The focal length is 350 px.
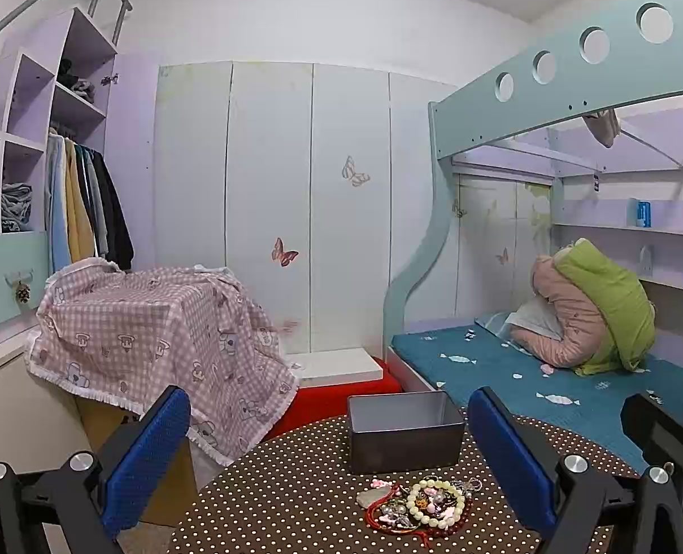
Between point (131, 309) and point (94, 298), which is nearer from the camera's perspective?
point (131, 309)

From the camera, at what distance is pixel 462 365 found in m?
1.356

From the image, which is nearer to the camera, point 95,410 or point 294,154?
point 95,410

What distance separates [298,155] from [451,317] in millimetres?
1156

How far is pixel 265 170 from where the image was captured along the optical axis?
1.522 m

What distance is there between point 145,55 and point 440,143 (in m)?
1.535

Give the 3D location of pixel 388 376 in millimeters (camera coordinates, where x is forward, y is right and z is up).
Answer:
(1484, 212, -439)

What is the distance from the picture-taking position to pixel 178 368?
0.779m

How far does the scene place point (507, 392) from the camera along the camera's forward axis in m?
1.097

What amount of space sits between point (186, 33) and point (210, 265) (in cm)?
122.8

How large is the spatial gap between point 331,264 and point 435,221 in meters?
0.576

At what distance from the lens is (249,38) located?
1.400 m

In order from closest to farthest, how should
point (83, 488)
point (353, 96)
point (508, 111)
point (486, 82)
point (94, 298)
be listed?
point (83, 488) → point (94, 298) → point (508, 111) → point (486, 82) → point (353, 96)

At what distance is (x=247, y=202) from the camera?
152.5 cm

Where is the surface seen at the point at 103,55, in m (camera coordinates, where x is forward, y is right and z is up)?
(1.112, -1.124, 1.094)

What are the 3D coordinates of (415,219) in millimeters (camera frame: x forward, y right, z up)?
(1709, 373, 293)

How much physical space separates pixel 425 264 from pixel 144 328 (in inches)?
52.67

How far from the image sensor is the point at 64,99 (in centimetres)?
86.7

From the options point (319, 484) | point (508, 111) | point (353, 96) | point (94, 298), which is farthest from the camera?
point (353, 96)

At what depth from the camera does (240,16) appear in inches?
53.68

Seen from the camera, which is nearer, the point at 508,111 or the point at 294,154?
the point at 508,111

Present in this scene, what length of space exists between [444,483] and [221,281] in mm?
1113

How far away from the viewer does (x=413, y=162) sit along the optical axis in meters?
1.668
